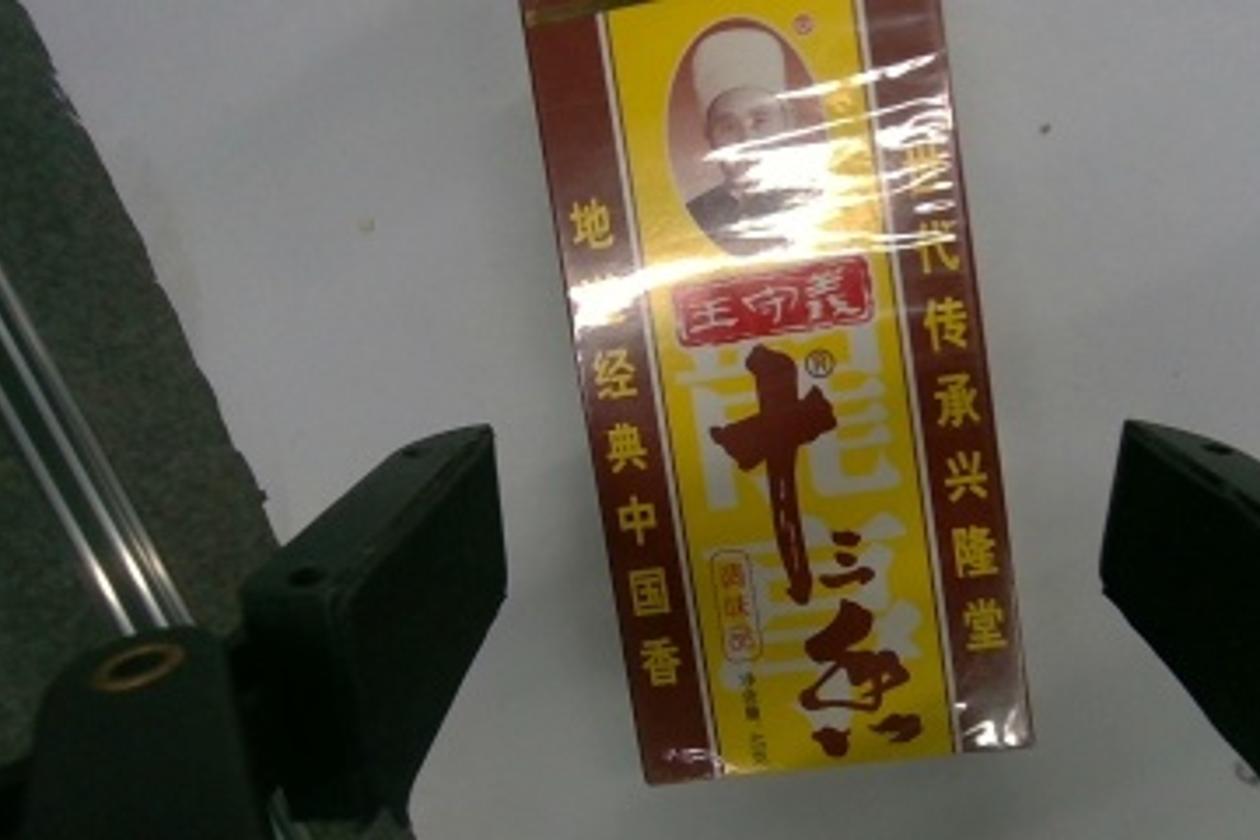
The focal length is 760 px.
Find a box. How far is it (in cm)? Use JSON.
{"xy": [747, 127], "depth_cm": 10.8}
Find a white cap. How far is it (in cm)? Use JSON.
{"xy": [736, 57], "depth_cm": 10.7}
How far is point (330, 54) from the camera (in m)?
0.137
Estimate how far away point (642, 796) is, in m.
0.146
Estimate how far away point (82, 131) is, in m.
0.142
